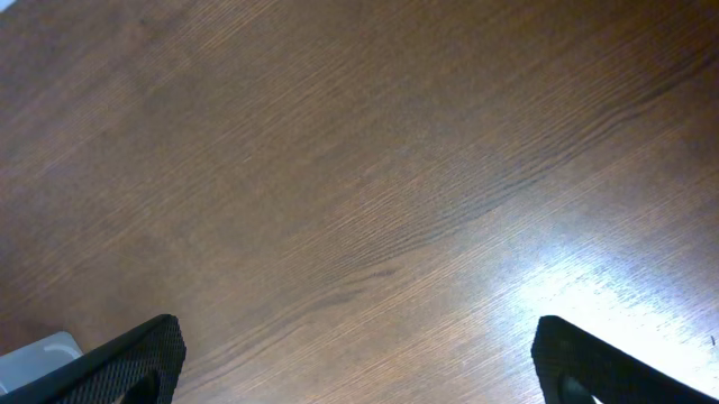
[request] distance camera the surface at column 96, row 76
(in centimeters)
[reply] 35.7 centimeters.
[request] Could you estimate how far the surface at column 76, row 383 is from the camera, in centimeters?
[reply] 6.1 centimeters.
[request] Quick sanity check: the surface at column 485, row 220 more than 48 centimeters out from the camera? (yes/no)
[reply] No.
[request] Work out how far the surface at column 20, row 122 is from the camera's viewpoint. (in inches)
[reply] 14.4 inches.
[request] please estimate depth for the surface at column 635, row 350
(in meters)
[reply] 0.349 meters.
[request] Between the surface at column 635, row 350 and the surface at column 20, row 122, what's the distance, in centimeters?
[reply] 64.9 centimeters.
